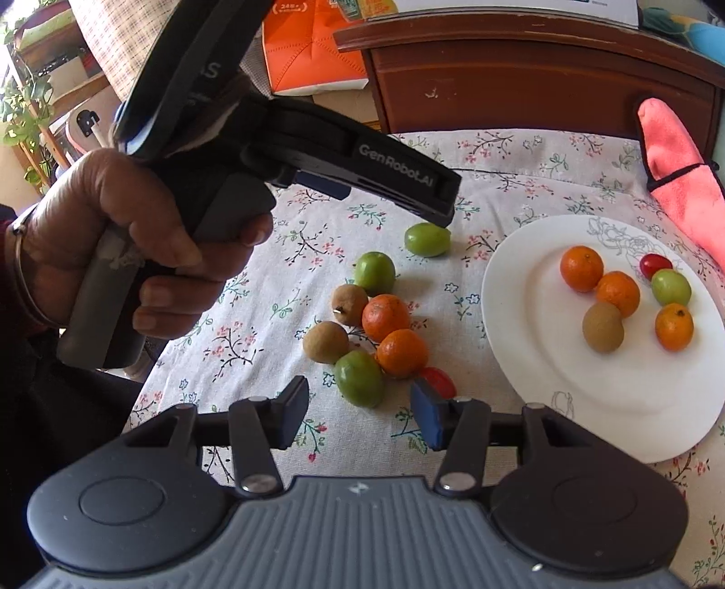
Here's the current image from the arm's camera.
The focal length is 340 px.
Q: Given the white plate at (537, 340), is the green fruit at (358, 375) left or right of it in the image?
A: left
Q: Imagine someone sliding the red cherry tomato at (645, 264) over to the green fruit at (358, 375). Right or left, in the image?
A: left
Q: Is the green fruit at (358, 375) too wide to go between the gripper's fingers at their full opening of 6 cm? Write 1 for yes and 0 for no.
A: 0
